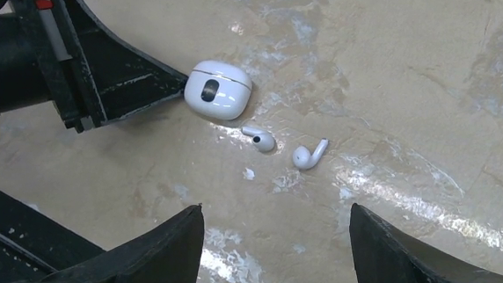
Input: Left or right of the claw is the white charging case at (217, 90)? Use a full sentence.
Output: Relative to my fingers, the white charging case at (217, 90) is on my left.
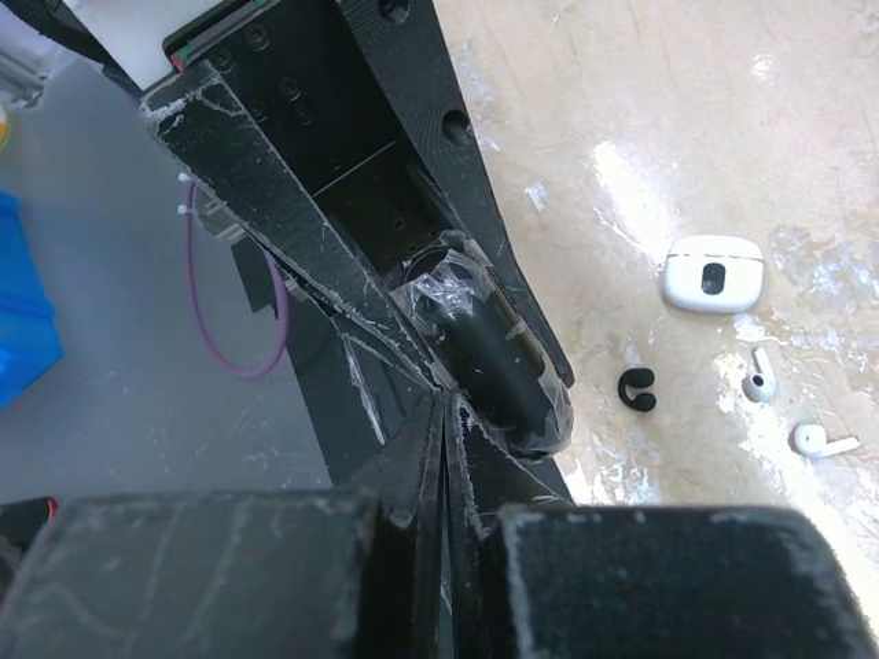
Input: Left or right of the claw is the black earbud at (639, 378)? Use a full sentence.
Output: Relative to my fingers, the black earbud at (639, 378) is on my right.
